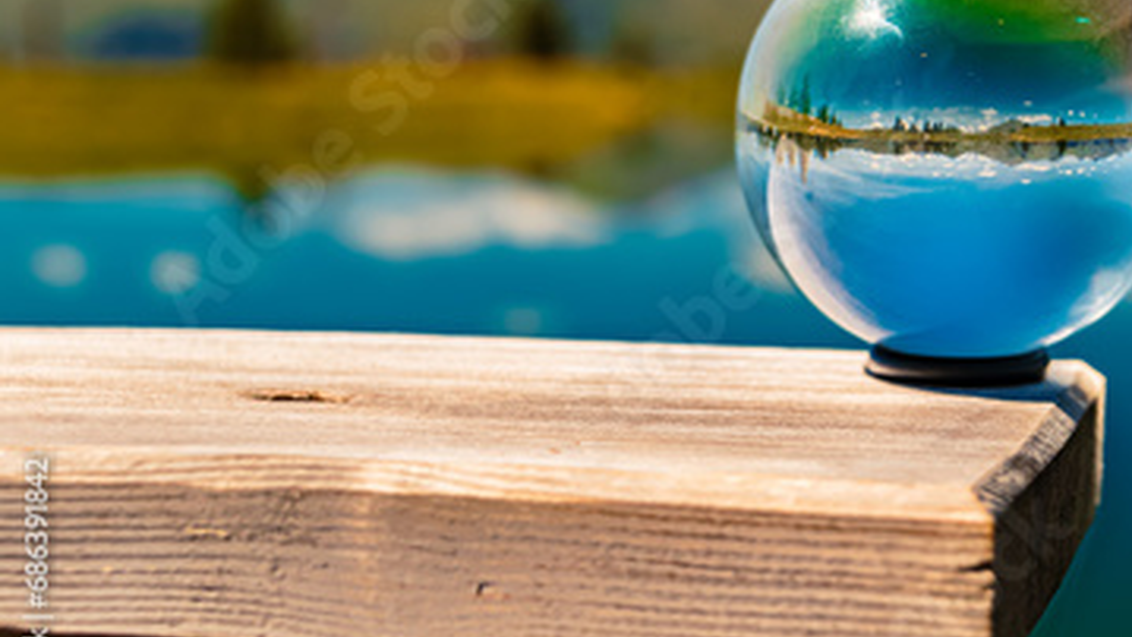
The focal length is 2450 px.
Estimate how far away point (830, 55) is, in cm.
42.4
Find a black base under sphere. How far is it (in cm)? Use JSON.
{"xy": [956, 367], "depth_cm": 44.2}
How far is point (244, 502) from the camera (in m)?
0.380
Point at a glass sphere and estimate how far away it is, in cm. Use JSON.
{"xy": [963, 130], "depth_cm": 41.3}
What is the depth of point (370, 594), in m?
0.375
